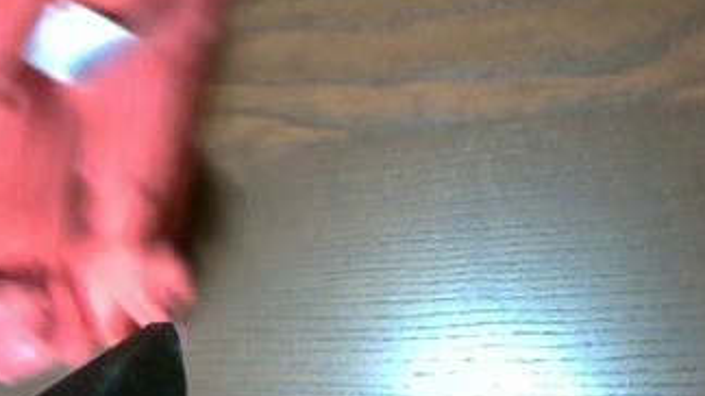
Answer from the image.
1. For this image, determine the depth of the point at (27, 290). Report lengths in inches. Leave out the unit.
13.1
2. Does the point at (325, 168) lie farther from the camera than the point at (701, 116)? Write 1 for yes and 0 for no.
1
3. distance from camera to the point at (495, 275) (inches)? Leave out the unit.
12.0
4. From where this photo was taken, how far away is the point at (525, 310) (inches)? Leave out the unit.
11.8
